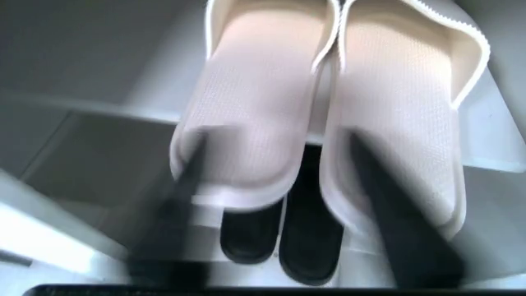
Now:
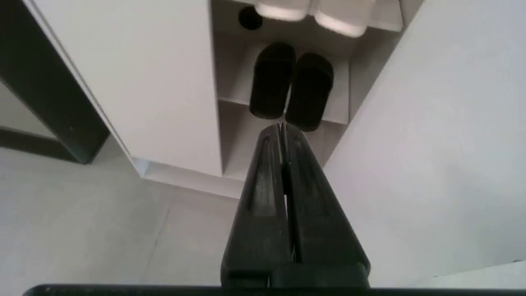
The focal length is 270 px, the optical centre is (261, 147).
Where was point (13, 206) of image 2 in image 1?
out of view
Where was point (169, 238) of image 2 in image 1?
out of view
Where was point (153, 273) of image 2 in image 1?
out of view
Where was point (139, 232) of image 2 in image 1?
out of view
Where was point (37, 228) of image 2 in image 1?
out of view
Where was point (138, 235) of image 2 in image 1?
out of view
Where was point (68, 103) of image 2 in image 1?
out of view
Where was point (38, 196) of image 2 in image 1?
out of view
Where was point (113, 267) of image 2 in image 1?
out of view
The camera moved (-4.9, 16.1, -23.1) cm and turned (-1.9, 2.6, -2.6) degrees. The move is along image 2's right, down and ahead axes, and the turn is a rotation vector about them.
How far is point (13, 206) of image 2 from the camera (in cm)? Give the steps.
Match in image 1: out of view, so can't triangulate
Depth ≈ 87.6 cm
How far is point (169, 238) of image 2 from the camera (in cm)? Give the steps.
Match in image 1: out of view, so can't triangulate
Depth ≈ 82.6 cm
